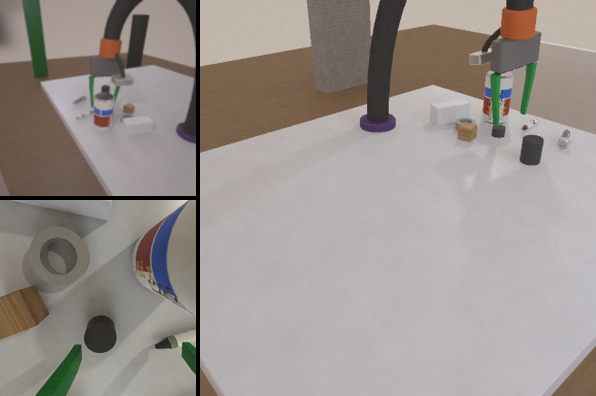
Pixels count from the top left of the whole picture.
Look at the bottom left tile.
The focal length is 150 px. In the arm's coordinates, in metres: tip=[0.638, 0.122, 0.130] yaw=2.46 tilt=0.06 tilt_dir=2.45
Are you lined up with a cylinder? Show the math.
Cylinder: at (100, 334)
Where the gripper would land: (126, 332)
Offset right in the image ≈ -0.028 m
Offset up in the image ≈ 0.009 m
Image right, in the arm's axes = (cos(yaw), sin(yaw)) = (cos(2.46), sin(2.46)) = (-0.777, 0.630)
Image up, in the arm's axes = (-sin(yaw), cos(yaw)) = (-0.630, -0.777)
Move = offset right × image right + offset up × image up = -0.028 × (-0.777, 0.630) + 0.009 × (-0.630, -0.777) = (0.016, -0.025) m
Target = tip + move = (0.638, 0.122) + (0.016, -0.025) = (0.654, 0.097) m
Distance to move = √(0.016² + (-0.025)²) = 0.030 m
Lined up (within 0.02 m)? 0.030 ≥ 0.02, so no
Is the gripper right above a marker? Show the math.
Marker: at (189, 337)
Where the gripper would land: (126, 332)
Offset right in the image ≈ 0.066 m
Offset up in the image ≈ -0.003 m
Image right, in the arm's axes = (cos(yaw), sin(yaw)) = (cos(2.46), sin(2.46)) = (-0.777, 0.630)
Image up, in the arm's axes = (-sin(yaw), cos(yaw)) = (-0.630, -0.777)
Move = offset right × image right + offset up × image up = 0.066 × (-0.777, 0.630) + (-0.003) × (-0.630, -0.777) = (-0.049, 0.044) m
Target = tip + move = (0.638, 0.122) + (-0.049, 0.044) = (0.589, 0.166) m
Distance to move = √((-0.049)² + 0.044²) = 0.066 m
Lined up (within 0.02 m)? 0.066 ≥ 0.02, so no
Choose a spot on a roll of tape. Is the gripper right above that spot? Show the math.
Roll of tape: at (43, 249)
Where the gripper would land: (126, 332)
Offset right in the image ≈ -0.076 m
Offset up in the image ≈ 0.089 m
Image right, in the arm's axes = (cos(yaw), sin(yaw)) = (cos(2.46), sin(2.46)) = (-0.777, 0.630)
Image up, in the arm's axes = (-sin(yaw), cos(yaw)) = (-0.630, -0.777)
Move = offset right × image right + offset up × image up = -0.076 × (-0.777, 0.630) + 0.089 × (-0.630, -0.777) = (0.003, -0.117) m
Target = tip + move = (0.638, 0.122) + (0.003, -0.117) = (0.641, 0.005) m
Distance to move = √(0.003² + (-0.117)²) = 0.117 m
Lined up (within 0.02 m)? 0.117 ≥ 0.02, so no
